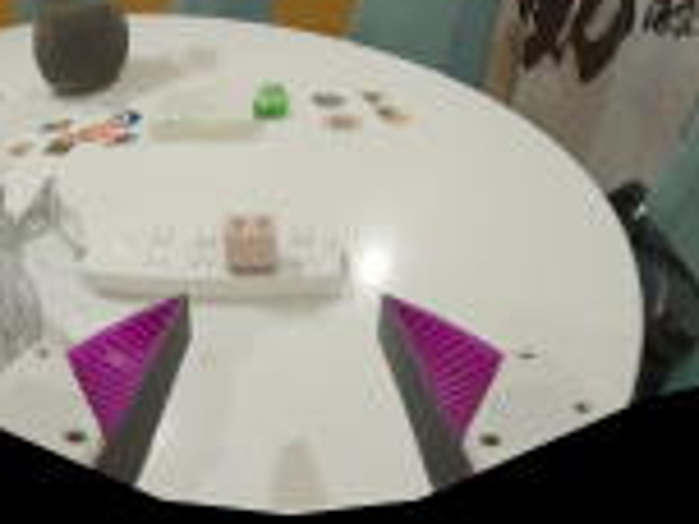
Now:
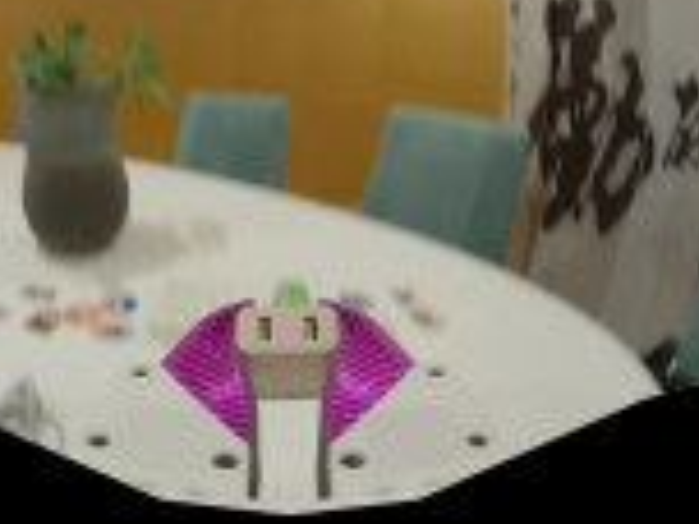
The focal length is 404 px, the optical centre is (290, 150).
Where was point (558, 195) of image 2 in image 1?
[536, 33]
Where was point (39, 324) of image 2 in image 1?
[58, 147]
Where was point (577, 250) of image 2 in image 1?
[558, 91]
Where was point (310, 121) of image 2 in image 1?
out of view
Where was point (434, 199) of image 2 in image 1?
[414, 27]
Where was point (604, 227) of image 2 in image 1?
[586, 76]
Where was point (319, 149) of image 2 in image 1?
out of view
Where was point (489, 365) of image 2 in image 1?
[442, 153]
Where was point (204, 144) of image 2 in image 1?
out of view
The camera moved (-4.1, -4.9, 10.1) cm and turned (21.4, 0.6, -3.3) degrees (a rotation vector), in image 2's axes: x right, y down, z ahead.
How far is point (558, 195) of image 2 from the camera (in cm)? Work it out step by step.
Match in image 1: (536, 33)
Lens distortion: too large to triangulate
Estimated depth ≈ 103.3 cm
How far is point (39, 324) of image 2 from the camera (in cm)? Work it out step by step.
Match in image 1: (58, 147)
Lens distortion: too large to triangulate
Estimated depth ≈ 39.9 cm
